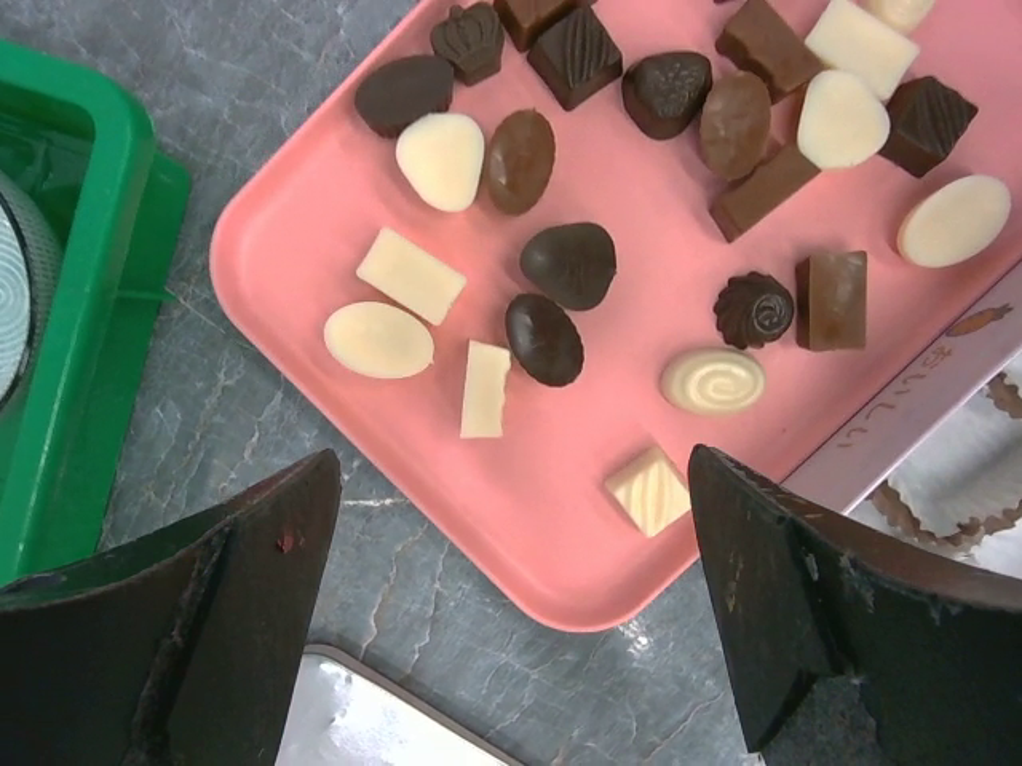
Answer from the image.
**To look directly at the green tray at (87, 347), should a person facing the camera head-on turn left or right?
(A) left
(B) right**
(B) right

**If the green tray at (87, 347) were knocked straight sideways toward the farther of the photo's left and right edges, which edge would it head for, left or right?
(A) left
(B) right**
(B) right

